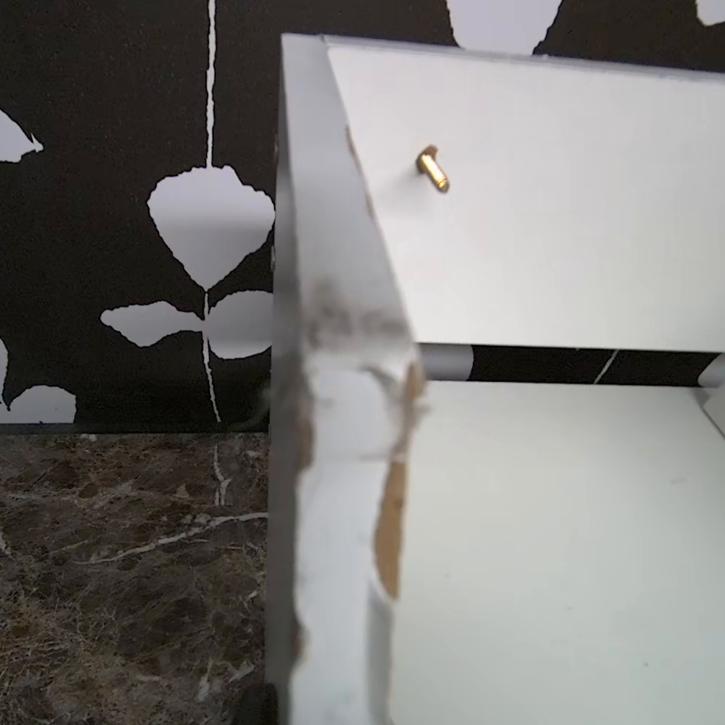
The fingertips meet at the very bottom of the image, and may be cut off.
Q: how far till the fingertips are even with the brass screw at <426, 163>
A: About 9.4 centimeters.
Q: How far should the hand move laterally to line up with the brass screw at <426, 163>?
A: Right by 3.2 centimeters.
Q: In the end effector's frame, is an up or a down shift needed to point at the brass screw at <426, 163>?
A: Up.
